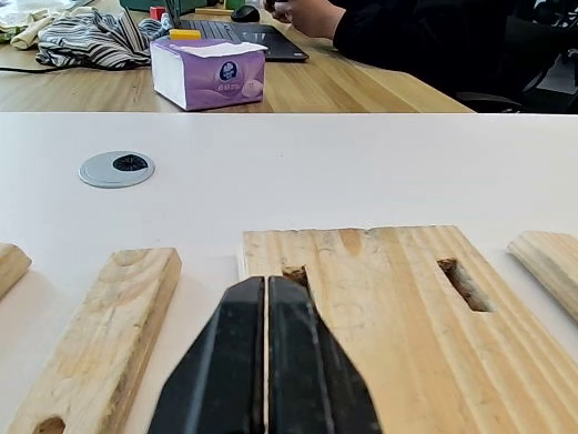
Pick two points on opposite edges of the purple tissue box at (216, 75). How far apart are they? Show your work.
Actual span ~ 15.4 cm
Edges: (152, 73), (264, 77)
Span in the image = sqrt((264 - 152)**2 + (77 - 73)**2) = 112 px
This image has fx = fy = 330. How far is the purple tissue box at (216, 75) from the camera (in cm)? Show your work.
Depth = focal length * actual span / span in the image = 330 * 15.4 / 112 = 45.4 cm
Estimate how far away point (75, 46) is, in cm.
53.2
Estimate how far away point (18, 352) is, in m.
0.161
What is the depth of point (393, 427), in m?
0.121
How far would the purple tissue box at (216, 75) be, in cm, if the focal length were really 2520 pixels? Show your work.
Depth = focal length * actual span / span in the image = 2520 * 15.4 / 112 = 346.5 cm
